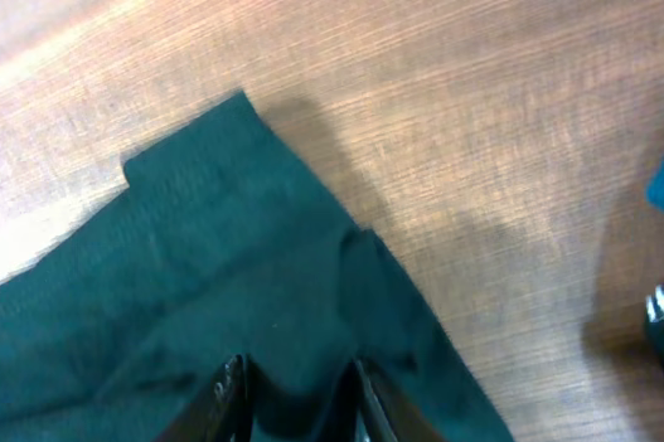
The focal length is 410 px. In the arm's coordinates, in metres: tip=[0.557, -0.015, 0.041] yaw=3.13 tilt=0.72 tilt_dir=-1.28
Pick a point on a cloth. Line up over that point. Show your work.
Cloth: at (223, 265)
Spot straight below the gripper: (342, 361)
Error right in the picture ≈ -0.045 m
Error up in the picture ≈ 0.033 m
Picture right, in the arm's axes = (cos(yaw), sin(yaw)) = (cos(3.13), sin(3.13)) = (-1.000, 0.012)
Picture up, in the arm's axes = (-sin(yaw), cos(yaw)) = (-0.012, -1.000)
Move = error right × picture right + error up × picture up = -0.045 × (-1.000, 0.012) + 0.033 × (-0.012, -1.000) = (0.045, -0.034) m
Goal = tip + move = (0.557, -0.015) + (0.045, -0.034) = (0.602, -0.049) m
Length of the move = √(0.045² + (-0.034)²) = 0.056 m
Lined up before the move (within 0.02 m)? 0.056 ≥ 0.02, so no
